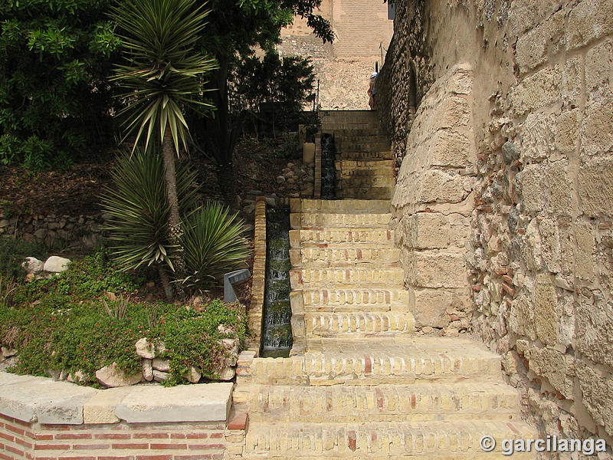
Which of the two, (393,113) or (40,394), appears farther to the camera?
(393,113)

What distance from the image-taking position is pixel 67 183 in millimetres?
7137

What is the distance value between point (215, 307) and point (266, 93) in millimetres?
7693

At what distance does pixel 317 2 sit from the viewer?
6891mm

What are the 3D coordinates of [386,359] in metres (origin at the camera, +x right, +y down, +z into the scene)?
(0.66, 1.08, 3.36)

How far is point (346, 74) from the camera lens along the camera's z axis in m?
19.5

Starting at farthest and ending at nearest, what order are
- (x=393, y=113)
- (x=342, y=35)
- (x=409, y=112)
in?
1. (x=342, y=35)
2. (x=393, y=113)
3. (x=409, y=112)

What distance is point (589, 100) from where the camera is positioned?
243 centimetres

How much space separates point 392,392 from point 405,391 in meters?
0.10

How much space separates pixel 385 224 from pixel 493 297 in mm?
2075

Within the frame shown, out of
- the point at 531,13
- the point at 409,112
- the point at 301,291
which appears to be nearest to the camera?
the point at 531,13

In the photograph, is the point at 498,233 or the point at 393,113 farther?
the point at 393,113

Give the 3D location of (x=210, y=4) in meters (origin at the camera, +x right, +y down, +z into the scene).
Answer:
(-1.24, -2.92, 5.24)

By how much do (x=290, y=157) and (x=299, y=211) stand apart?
408cm

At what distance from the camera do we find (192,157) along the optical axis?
28.8 ft

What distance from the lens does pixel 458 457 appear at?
2918 millimetres

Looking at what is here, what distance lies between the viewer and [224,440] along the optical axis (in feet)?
9.78

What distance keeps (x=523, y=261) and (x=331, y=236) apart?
2.53 m

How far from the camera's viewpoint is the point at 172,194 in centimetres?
455

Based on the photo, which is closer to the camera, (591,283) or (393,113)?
(591,283)

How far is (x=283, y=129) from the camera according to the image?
10.8 meters

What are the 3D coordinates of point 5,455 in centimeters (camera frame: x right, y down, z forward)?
(-236, 177, 318)

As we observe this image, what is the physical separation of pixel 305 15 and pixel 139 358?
21.3 ft
